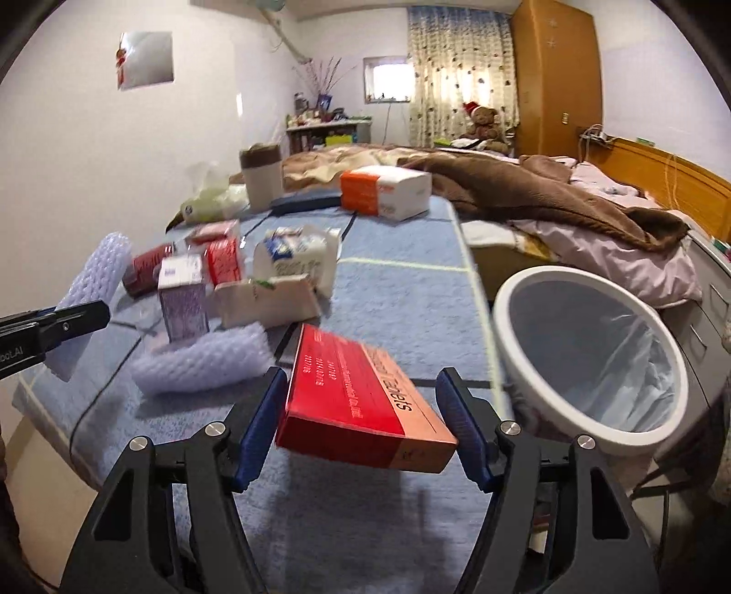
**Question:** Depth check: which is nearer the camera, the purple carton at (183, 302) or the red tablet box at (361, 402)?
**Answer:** The red tablet box.

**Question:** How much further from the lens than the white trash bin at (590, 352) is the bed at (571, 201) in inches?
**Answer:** 11 inches.

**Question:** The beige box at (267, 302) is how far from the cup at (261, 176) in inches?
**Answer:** 15 inches.

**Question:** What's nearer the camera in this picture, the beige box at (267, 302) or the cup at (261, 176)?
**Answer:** The beige box.

